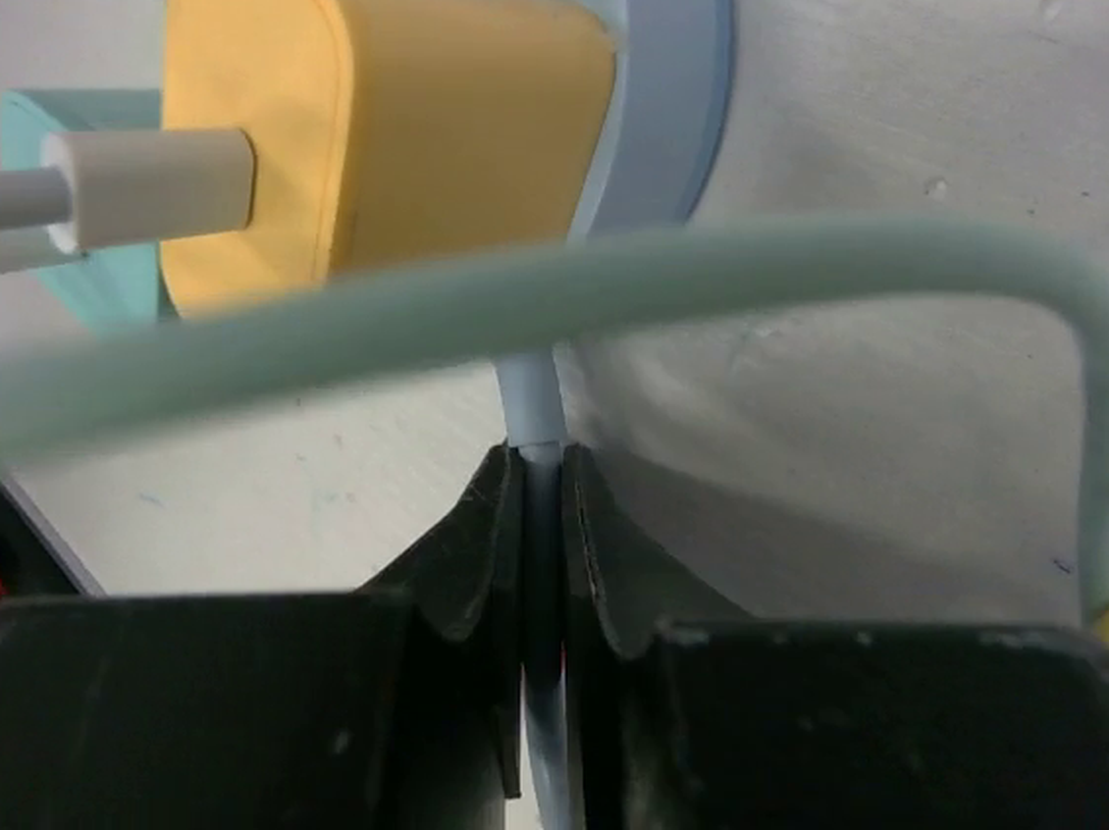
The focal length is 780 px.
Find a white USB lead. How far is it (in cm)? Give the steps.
Pixel: (144, 183)
Edge pixels: (78, 135), (84, 250)
Size in the image = sqrt((84 - 78)^2 + (250 - 135)^2) = 115 px
Real size ≈ 1.4 cm
Depth = focal length * real size / size in the image = 780 * 1.4 / 115 = 9.5 cm
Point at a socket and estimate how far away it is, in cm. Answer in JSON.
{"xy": [670, 65], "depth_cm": 11.6}
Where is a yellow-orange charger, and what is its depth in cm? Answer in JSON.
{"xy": [399, 114], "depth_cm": 9.5}
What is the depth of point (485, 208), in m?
0.11
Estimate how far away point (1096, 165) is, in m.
0.09
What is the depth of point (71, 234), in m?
0.09
